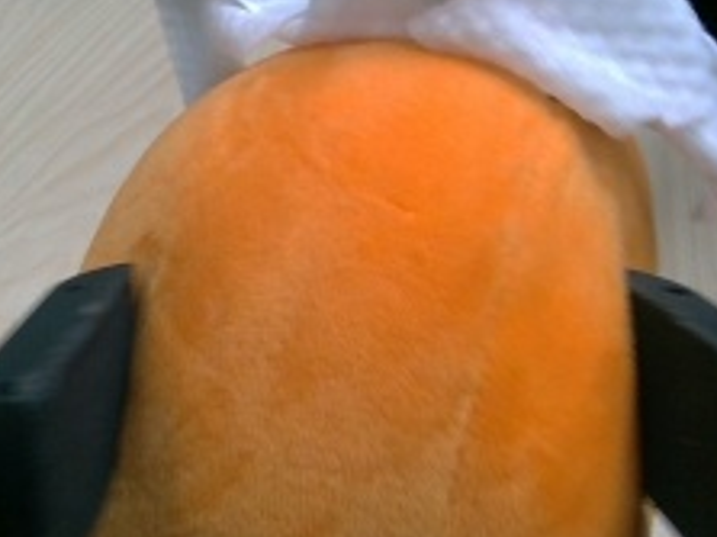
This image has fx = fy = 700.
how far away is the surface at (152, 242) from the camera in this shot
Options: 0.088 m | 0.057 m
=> 0.088 m
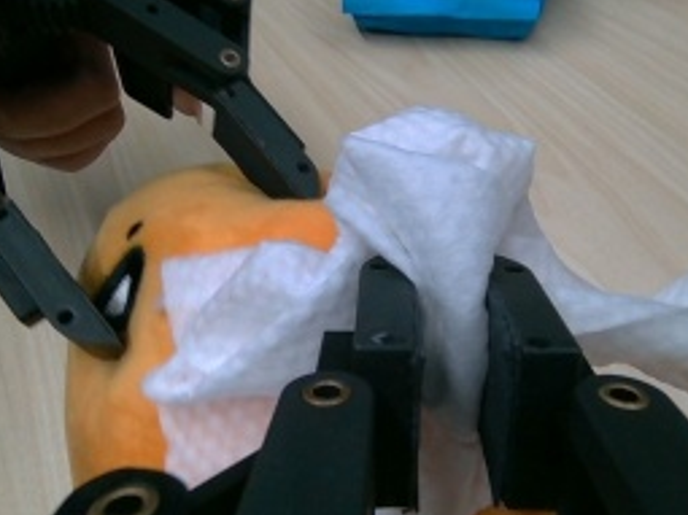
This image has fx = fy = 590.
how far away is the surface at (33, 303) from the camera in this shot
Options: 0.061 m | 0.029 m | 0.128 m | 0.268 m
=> 0.128 m
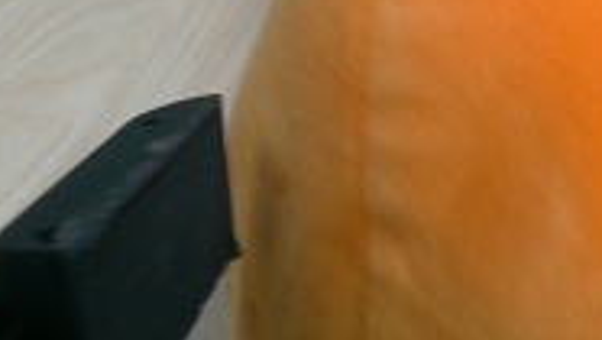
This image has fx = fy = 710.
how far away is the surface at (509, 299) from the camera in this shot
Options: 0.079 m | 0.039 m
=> 0.079 m
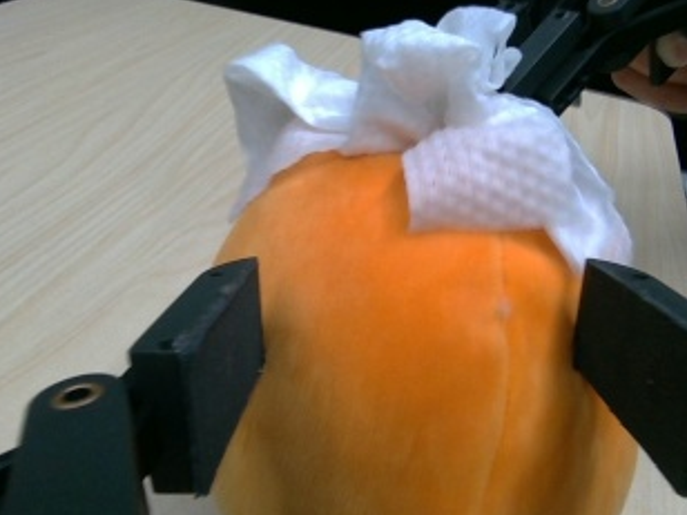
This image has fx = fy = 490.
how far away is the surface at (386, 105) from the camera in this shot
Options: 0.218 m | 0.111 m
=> 0.111 m
